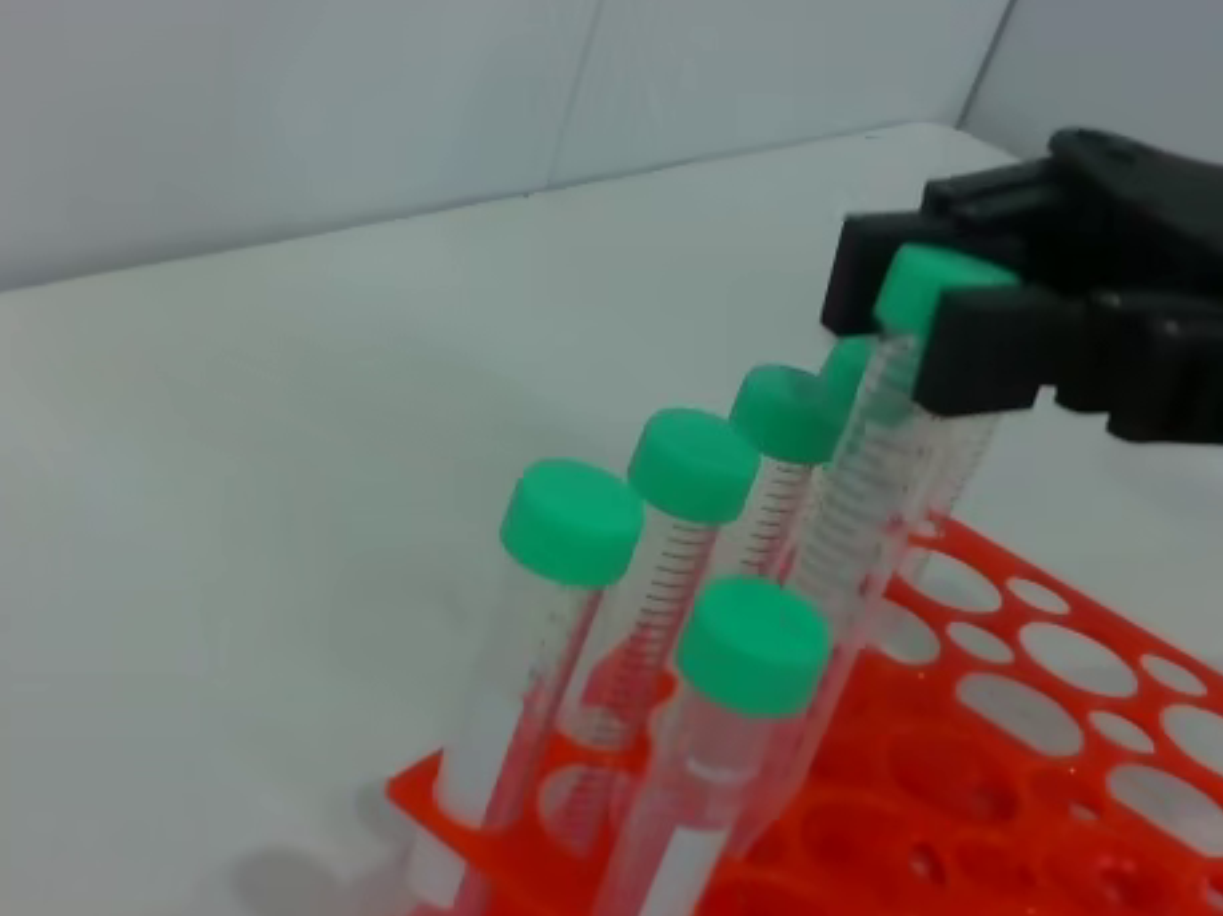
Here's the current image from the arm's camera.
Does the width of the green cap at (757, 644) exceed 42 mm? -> No
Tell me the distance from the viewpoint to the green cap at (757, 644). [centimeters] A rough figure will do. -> Approximately 22 cm
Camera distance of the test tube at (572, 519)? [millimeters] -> Approximately 231 mm
